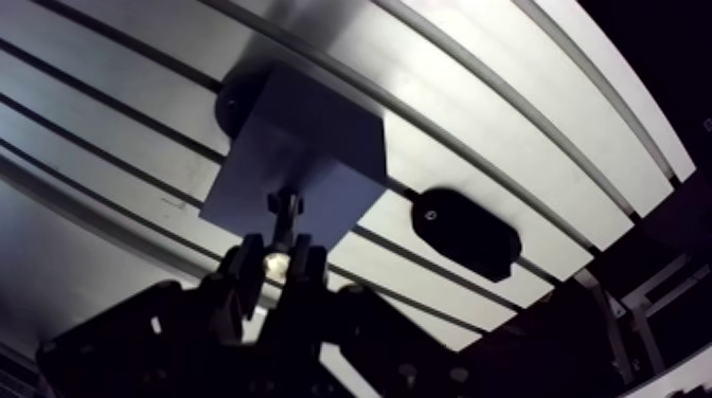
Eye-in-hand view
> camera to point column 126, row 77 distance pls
about 22.9 centimeters
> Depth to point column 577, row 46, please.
about 20.7 centimeters
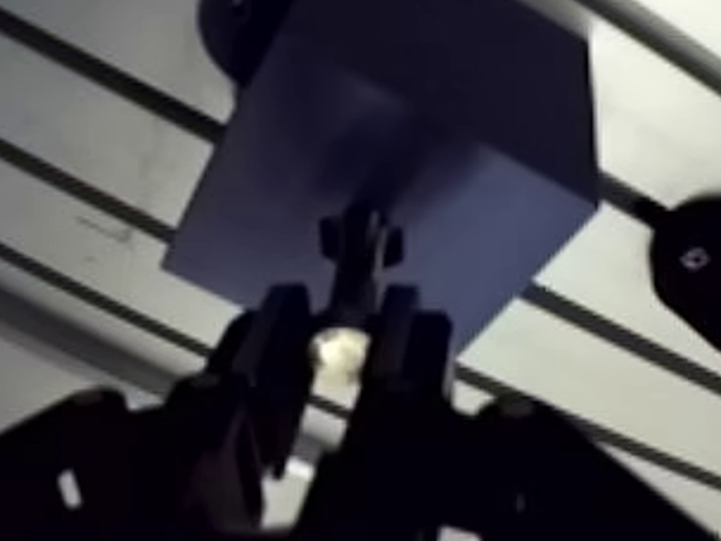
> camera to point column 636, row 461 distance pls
about 35.9 centimeters
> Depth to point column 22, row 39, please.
about 26.5 centimeters
